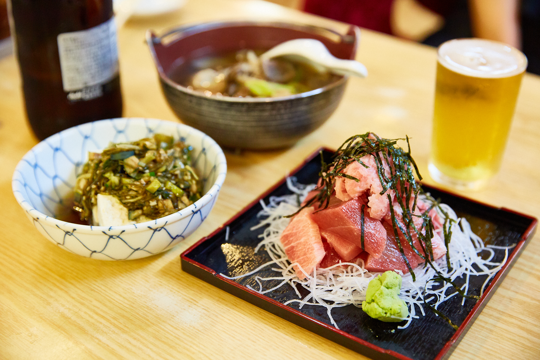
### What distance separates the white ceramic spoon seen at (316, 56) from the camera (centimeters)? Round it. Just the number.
57

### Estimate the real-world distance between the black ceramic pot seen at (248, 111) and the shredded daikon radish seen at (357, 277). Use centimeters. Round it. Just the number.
15

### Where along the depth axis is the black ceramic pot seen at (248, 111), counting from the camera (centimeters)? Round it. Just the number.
52

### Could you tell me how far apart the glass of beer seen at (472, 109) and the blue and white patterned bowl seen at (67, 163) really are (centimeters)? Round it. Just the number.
29

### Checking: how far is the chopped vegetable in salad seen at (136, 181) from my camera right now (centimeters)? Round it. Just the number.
47

